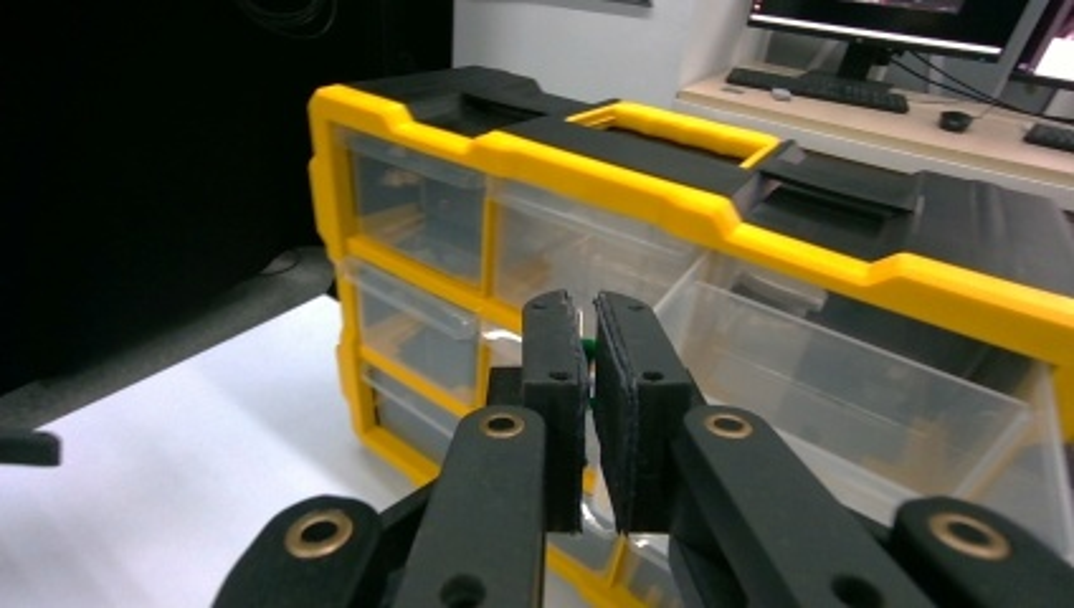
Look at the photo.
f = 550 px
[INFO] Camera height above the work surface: 41.3 cm
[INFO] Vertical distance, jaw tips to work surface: 34.4 cm
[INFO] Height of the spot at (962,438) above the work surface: 28.2 cm
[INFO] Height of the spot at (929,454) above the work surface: 26.9 cm
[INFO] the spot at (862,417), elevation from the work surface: 27.1 cm
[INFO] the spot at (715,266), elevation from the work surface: 29.7 cm
